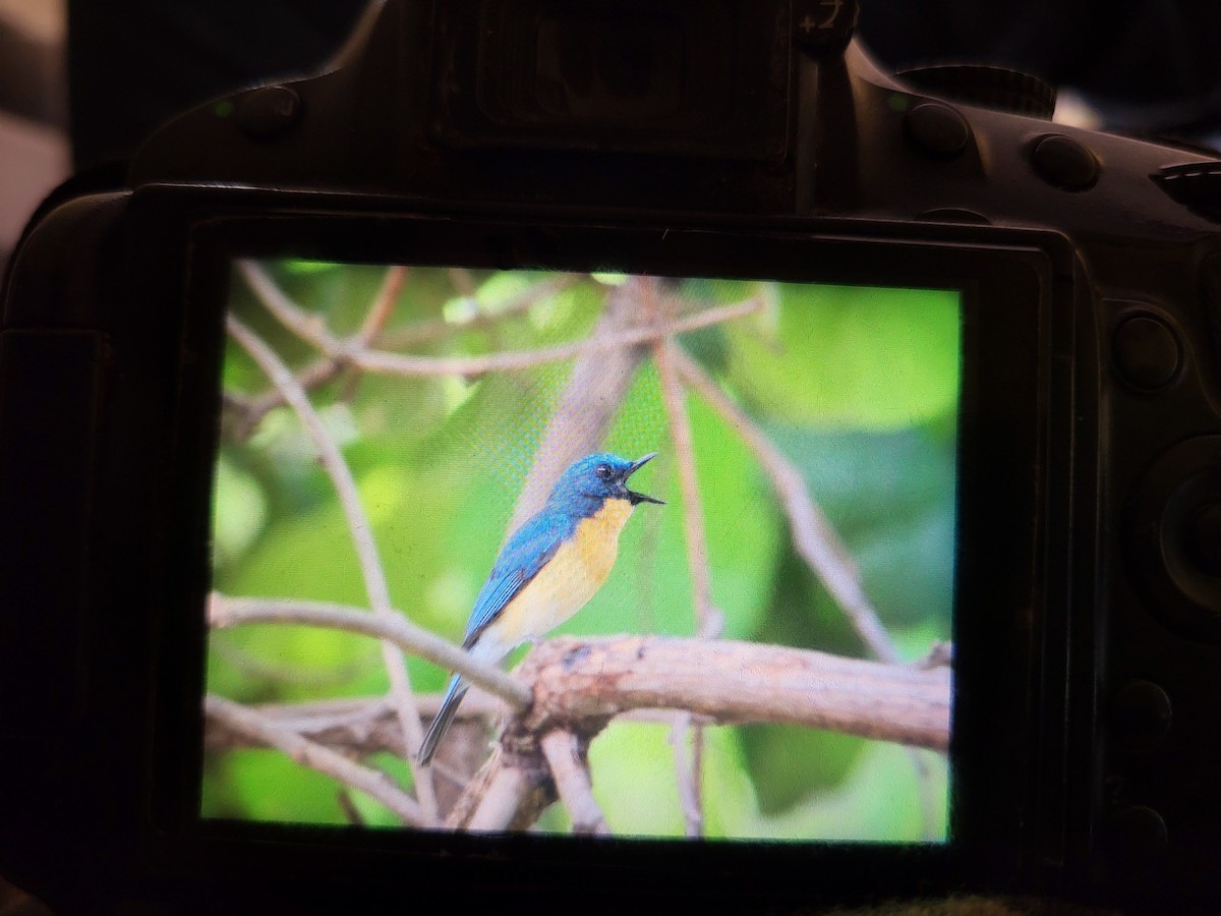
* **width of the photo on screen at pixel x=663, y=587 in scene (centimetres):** 6.1
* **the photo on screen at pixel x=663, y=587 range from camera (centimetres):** 13.2
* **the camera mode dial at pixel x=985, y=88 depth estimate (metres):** 0.151
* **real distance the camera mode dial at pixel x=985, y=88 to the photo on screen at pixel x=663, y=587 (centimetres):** 5.9
